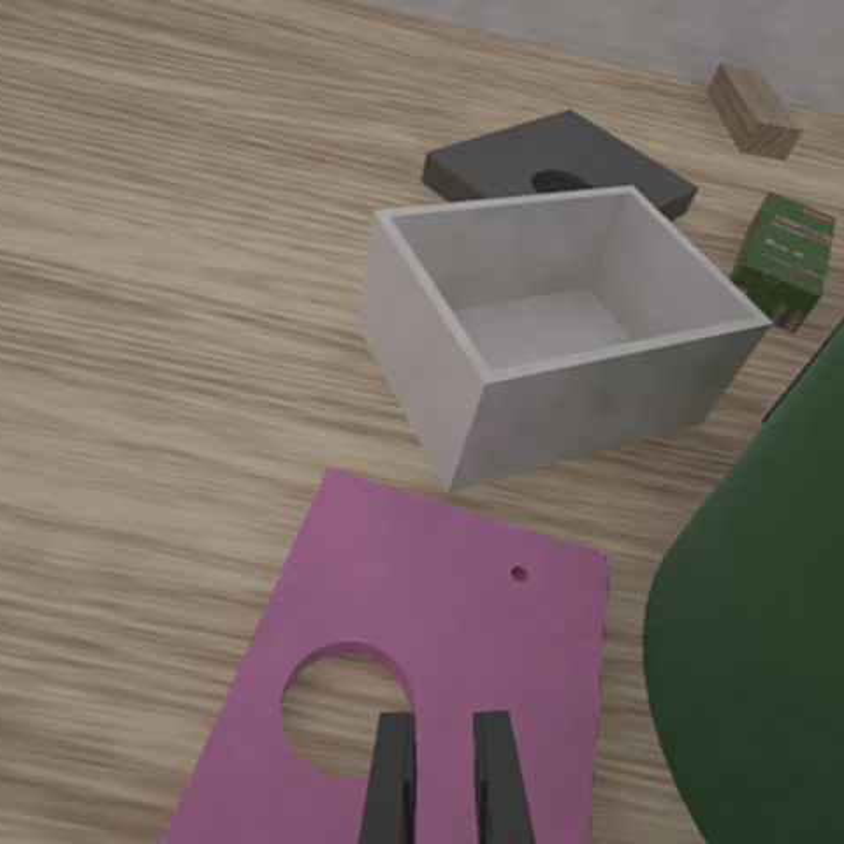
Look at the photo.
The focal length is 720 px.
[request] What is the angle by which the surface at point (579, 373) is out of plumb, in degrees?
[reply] 1
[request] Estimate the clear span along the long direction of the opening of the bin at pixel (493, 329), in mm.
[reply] 111
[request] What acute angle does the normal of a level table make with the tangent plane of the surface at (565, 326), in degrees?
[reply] 90
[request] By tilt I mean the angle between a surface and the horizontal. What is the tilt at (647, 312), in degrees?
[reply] 90
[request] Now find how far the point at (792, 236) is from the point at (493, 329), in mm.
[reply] 178
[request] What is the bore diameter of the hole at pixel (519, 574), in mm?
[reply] 6
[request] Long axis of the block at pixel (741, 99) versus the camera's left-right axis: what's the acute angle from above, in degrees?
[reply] 89
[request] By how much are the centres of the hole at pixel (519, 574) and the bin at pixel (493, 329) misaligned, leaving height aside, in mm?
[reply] 102
